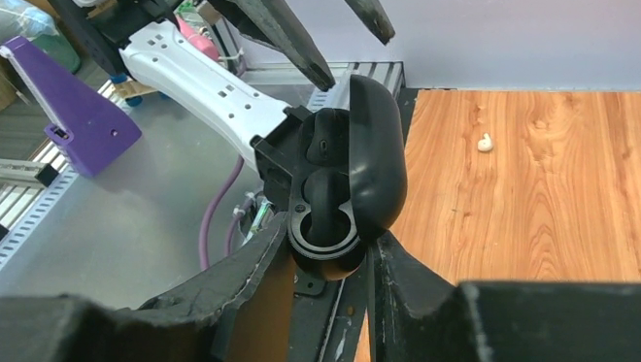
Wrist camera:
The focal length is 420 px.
the black charging case seen at (375,153) distance to camera (millimeters): 115
nearer the camera, point (39,122) or point (273,4): point (273,4)
depth of point (356,296) (millimeters): 441
deeper object, point (40,63) vs point (25,155): point (25,155)
point (550,181) distance from lens (millimeters): 458
